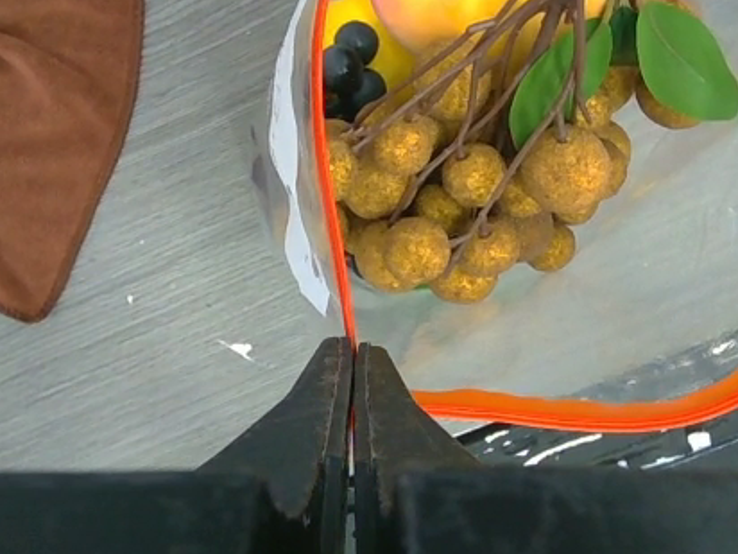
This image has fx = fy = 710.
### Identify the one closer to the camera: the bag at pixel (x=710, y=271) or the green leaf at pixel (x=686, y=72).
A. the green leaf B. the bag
A

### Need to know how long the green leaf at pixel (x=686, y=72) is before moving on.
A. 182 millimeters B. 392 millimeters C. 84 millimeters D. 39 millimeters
D

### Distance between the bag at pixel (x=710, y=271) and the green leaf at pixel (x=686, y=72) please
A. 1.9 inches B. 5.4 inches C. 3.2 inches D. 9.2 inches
D

